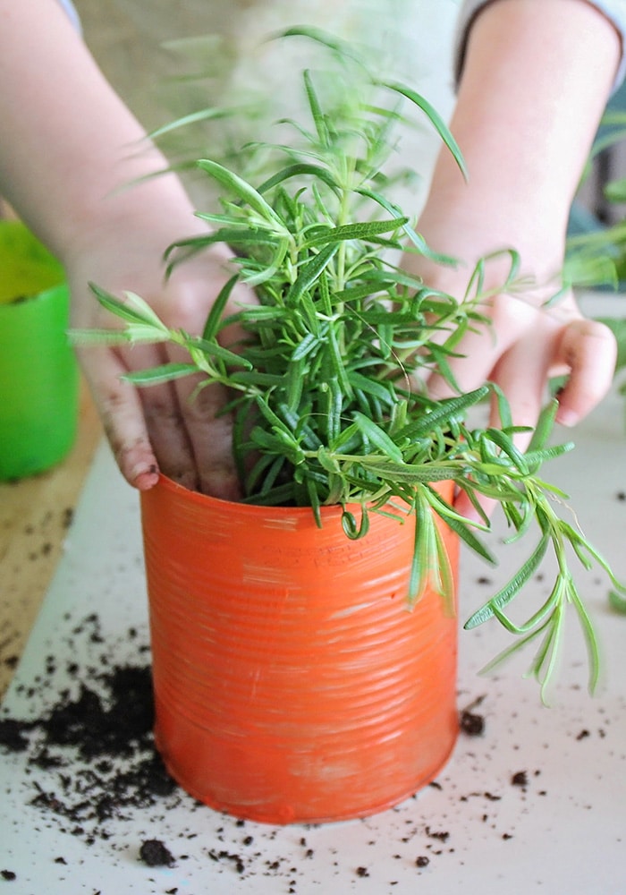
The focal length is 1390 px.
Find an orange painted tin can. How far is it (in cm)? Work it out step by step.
Location: (294, 660)
Edge pixels: (155, 488), (407, 796)
Size in pixels = √((407 − 155)² + (796 − 488)²) = 398 px
Real size ≈ 12.8 cm
Distance = focal length × real size / size in pixels = 1390 × 12.8 / 398 = 44.7 cm
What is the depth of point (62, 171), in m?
0.497
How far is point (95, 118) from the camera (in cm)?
49.9
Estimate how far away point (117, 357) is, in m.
0.469
